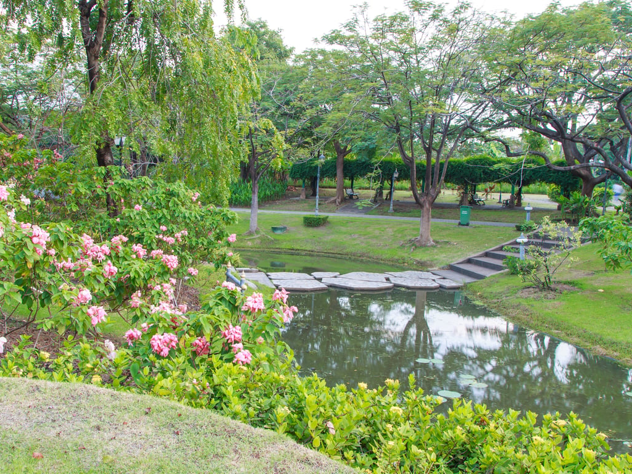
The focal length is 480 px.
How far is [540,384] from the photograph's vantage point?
5.75 meters

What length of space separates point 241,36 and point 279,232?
37.7 ft

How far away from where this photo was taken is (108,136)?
6858 mm

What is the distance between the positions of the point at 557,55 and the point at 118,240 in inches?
462

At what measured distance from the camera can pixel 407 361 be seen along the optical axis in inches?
249

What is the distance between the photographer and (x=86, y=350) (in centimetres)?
322

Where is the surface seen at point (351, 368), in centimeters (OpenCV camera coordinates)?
(44, 162, 600)

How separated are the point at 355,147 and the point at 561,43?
11.2 meters

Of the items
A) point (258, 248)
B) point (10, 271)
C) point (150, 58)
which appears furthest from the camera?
point (258, 248)

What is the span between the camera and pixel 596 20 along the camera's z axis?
39.5 feet

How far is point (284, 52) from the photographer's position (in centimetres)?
2878

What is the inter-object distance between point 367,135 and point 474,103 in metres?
6.65

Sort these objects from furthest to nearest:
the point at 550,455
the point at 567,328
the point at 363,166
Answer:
the point at 363,166 > the point at 567,328 > the point at 550,455

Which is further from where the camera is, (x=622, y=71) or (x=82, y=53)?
(x=622, y=71)

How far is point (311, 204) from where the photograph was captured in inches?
995

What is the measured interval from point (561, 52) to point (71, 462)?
14.0m

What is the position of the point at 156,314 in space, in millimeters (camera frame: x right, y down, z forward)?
(-1098, 533, 3330)

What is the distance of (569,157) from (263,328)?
1633 cm

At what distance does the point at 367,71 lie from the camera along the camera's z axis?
13951mm

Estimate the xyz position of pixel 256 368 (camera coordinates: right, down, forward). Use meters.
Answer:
(-0.39, 0.85, 3.15)

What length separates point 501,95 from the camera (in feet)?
43.1

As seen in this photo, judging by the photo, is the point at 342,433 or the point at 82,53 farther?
the point at 82,53
